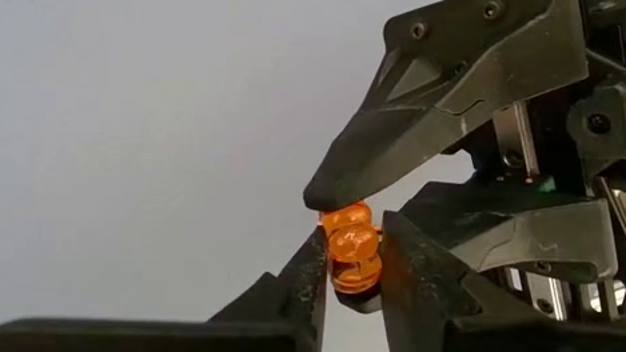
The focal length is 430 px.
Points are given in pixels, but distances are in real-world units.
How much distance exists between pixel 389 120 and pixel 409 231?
34mm

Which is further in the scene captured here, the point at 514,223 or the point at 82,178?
the point at 82,178

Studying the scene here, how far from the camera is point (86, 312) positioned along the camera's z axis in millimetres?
244

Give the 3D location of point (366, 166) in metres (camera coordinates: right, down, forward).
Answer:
(0.013, -0.003, 0.107)

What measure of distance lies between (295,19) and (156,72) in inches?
5.05

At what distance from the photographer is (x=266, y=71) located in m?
0.329

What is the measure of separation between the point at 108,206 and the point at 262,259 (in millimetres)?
111

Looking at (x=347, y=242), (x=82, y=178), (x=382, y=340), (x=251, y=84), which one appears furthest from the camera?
(x=382, y=340)

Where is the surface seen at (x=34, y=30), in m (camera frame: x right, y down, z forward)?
(-0.163, -0.085, 0.241)

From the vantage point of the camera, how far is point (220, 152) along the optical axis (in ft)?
0.988

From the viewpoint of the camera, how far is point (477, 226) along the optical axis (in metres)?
0.128

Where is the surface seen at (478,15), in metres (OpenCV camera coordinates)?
(0.048, -0.046, 0.125)

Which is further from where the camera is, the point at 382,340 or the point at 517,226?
the point at 382,340

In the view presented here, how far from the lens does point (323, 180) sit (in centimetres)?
10.9

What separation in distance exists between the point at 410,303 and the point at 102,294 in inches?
9.03

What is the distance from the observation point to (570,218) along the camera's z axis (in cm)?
12.9

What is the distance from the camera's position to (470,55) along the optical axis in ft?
0.425

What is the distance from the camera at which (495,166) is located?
0.524ft

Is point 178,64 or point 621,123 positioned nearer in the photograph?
point 621,123

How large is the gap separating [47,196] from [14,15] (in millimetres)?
106

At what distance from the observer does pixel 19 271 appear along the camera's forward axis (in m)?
0.228

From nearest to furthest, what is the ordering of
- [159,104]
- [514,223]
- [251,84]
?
[514,223]
[159,104]
[251,84]
